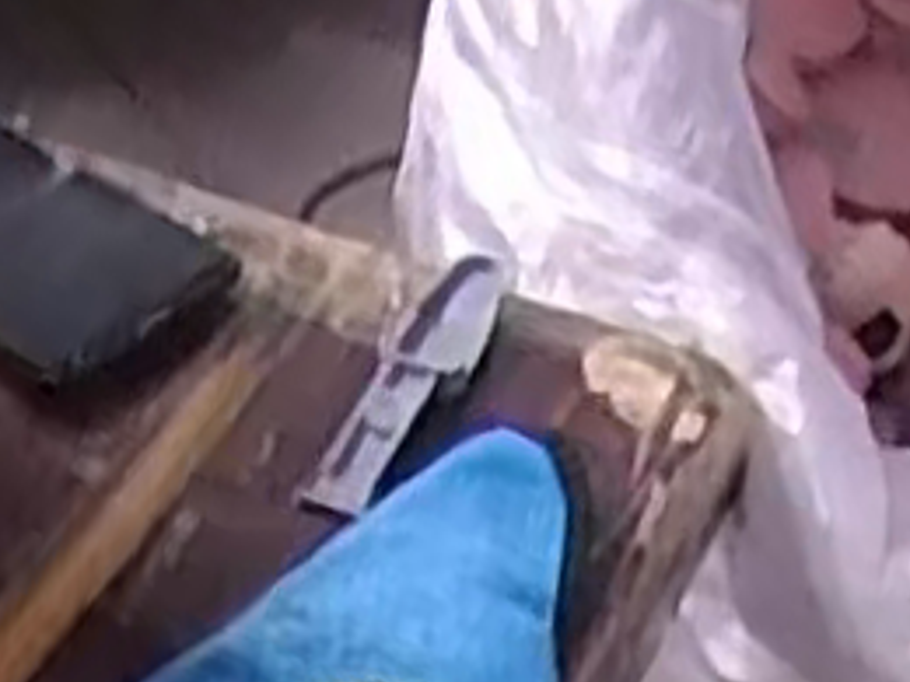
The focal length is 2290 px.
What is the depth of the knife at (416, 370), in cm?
65.3
